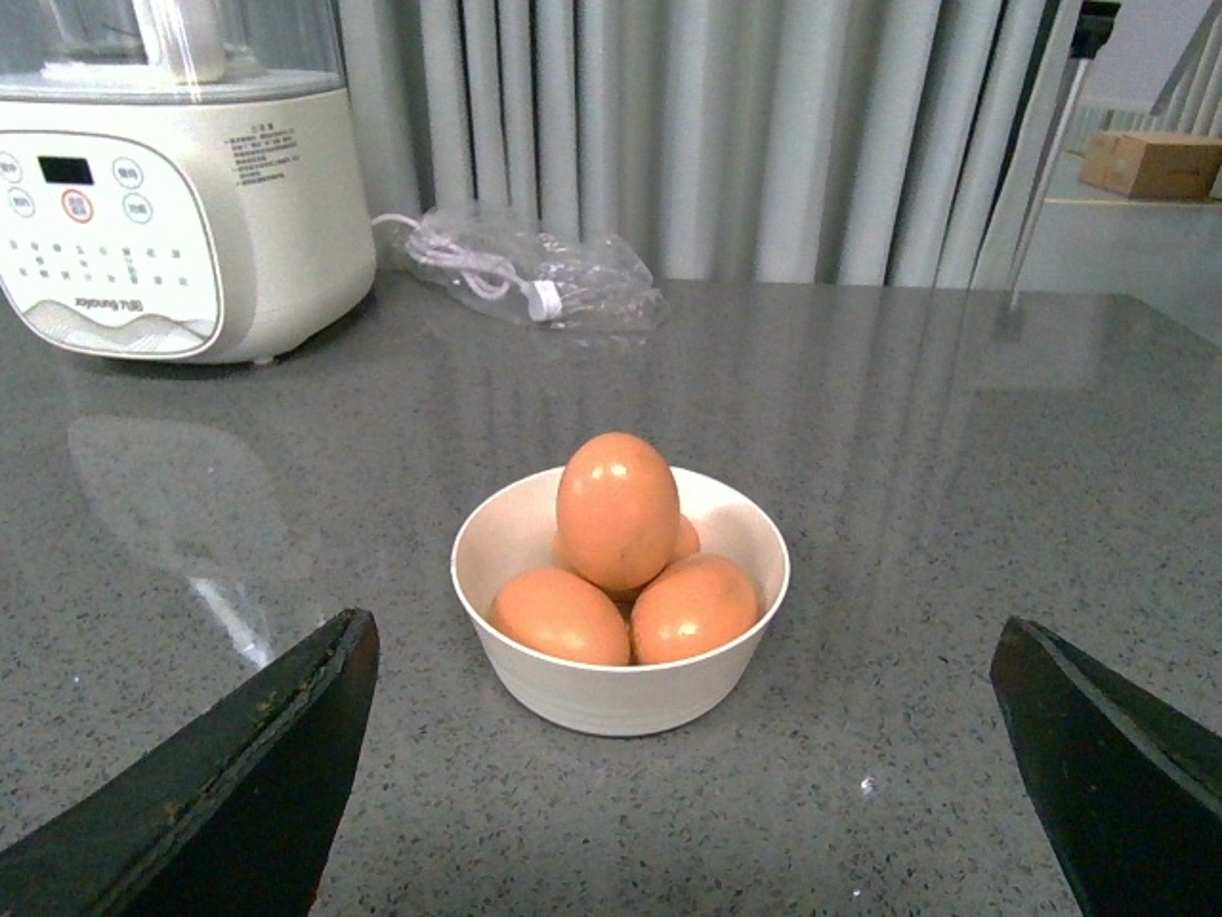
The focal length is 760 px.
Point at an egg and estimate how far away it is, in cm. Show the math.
Pixel: (701, 602)
Opposite edges: (630, 626), (753, 585)
Size in pixels = √((753 − 630)² + (626 − 585)²) = 130 px
Real size ≈ 4.5 cm
Depth = focal length × real size ÷ size in pixels = 760 × 4.5 ÷ 130 = 26.3 cm
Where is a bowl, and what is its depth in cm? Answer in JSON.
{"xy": [503, 539], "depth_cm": 29.6}
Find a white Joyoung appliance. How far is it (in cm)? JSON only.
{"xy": [184, 214], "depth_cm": 43.0}
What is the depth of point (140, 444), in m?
0.431
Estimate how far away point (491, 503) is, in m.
0.290
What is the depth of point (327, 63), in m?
0.610
